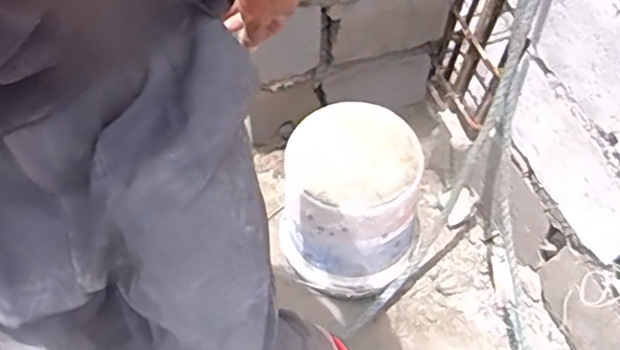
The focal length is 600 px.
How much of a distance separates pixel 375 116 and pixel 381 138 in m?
0.059

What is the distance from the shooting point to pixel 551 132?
3.830ft

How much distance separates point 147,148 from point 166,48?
0.078 m

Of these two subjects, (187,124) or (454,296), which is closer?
(187,124)

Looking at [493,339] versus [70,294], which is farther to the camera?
[493,339]

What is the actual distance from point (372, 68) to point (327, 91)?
0.122 metres

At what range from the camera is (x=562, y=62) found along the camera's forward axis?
42.70 inches

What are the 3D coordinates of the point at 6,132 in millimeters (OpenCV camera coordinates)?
(-229, -32, 455)

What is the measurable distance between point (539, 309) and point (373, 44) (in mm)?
694

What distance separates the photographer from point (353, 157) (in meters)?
1.132

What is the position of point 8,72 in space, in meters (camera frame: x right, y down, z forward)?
(-0.218, -0.074, 0.438)

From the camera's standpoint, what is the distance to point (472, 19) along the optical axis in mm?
1400

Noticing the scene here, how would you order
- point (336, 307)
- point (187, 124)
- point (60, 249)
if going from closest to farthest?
point (187, 124)
point (60, 249)
point (336, 307)

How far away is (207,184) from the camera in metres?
0.489

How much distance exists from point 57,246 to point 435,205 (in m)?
1.079

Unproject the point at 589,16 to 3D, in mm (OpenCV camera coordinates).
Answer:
(459, -260, 984)

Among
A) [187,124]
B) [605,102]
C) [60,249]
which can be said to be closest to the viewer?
[187,124]

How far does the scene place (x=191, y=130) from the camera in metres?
0.456

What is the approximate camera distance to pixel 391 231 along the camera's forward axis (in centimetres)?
118.1

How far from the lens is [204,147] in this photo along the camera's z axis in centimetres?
46.3

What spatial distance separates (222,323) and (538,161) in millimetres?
904

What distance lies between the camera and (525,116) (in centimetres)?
122.1

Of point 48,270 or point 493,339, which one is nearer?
point 48,270
